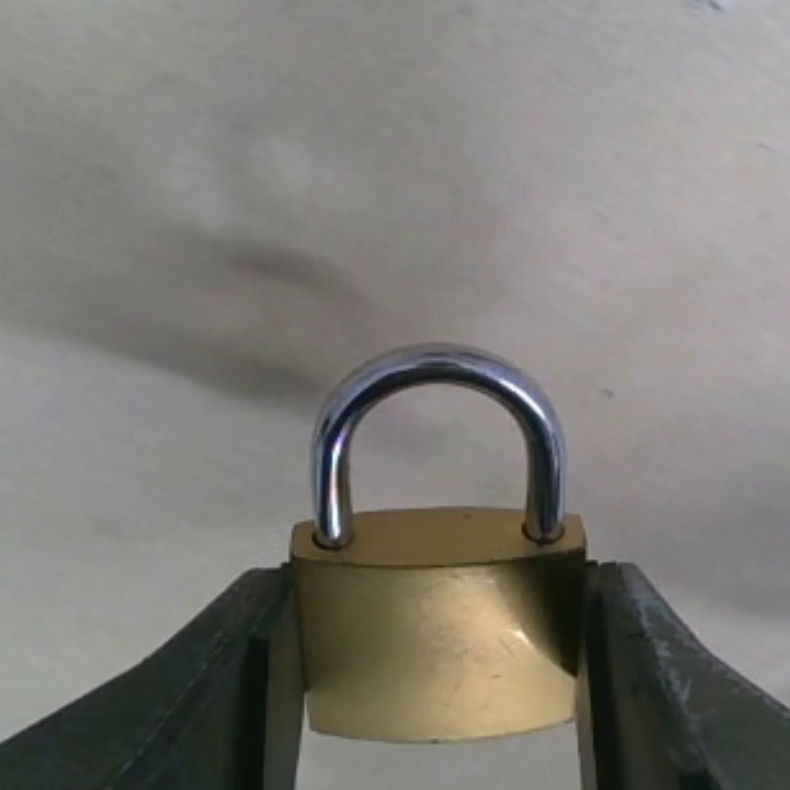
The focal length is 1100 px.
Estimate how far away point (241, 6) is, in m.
0.128
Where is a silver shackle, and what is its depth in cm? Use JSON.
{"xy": [420, 364], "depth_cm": 12.7}
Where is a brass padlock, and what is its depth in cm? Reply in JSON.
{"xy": [433, 586], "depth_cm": 13.7}
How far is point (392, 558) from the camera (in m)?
0.138
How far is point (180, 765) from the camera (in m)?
0.089
